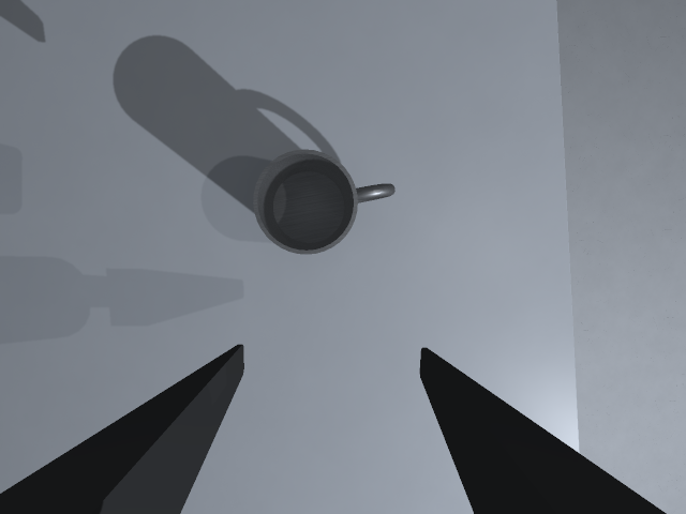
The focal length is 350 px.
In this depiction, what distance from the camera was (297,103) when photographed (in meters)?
0.331

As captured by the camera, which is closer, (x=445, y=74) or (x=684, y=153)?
(x=445, y=74)

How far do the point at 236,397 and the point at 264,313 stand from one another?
0.092 metres

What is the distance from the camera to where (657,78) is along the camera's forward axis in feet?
3.422

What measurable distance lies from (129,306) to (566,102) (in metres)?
1.217

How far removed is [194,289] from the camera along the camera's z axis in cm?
34.1

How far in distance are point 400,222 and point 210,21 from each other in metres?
0.254

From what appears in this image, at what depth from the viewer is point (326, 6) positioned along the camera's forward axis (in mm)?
324

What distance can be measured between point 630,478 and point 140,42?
1.712 m

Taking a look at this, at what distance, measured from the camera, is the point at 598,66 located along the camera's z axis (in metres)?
1.027

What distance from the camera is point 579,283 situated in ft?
3.578

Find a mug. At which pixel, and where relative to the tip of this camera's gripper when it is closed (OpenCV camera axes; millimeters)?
[309, 201], offset (-27, -103, 166)

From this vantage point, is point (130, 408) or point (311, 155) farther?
point (130, 408)

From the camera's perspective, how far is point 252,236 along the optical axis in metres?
0.340

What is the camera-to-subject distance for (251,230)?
340 mm

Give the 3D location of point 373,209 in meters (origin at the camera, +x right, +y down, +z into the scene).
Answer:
(0.030, -0.047, 0.346)

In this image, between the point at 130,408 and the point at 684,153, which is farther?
the point at 684,153

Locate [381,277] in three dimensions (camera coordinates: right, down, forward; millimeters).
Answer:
(38, 21, 354)
